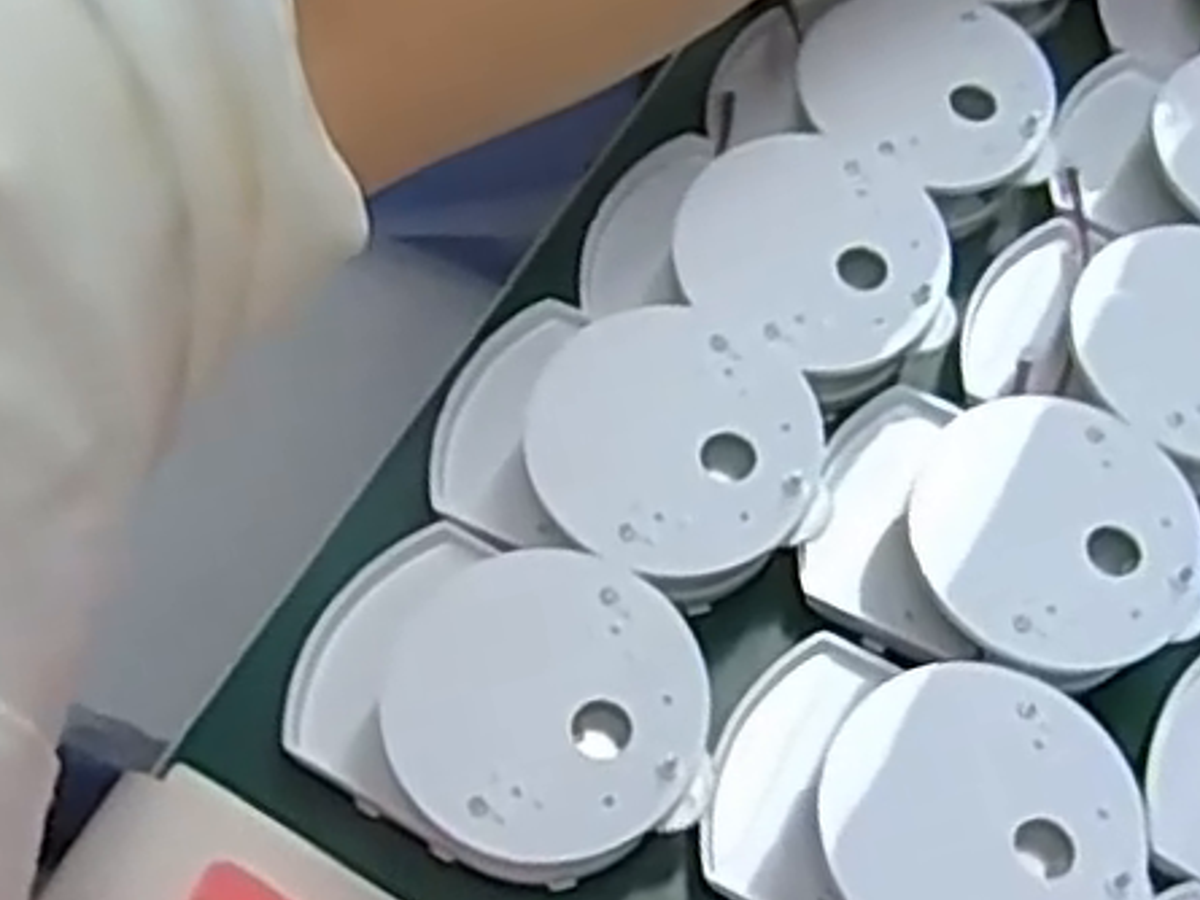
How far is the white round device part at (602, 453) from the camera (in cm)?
36.1
